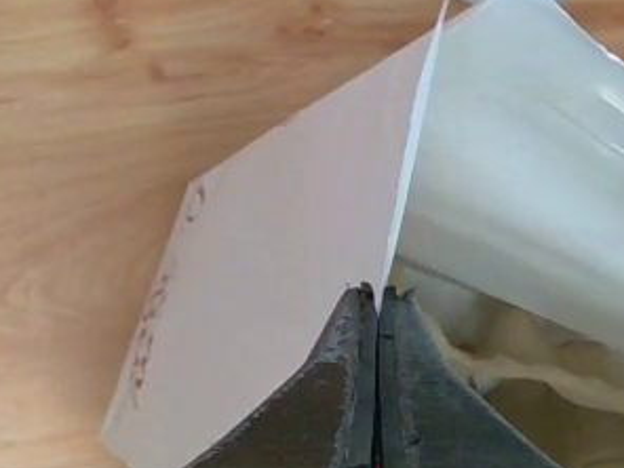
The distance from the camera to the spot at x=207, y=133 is 41.1 cm.
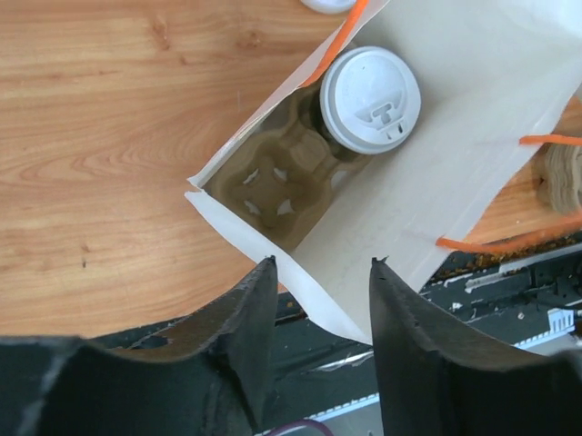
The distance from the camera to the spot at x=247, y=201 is 41.8 cm.
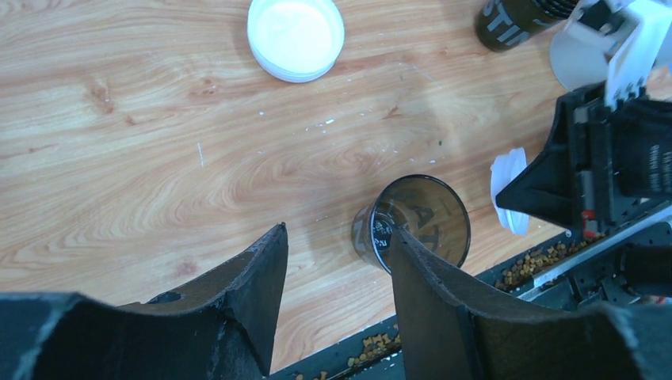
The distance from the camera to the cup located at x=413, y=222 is 34.2 cm.
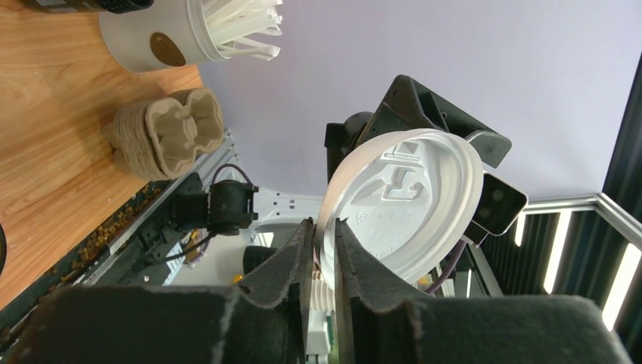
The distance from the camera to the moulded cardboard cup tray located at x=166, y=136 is 49.0 cm.
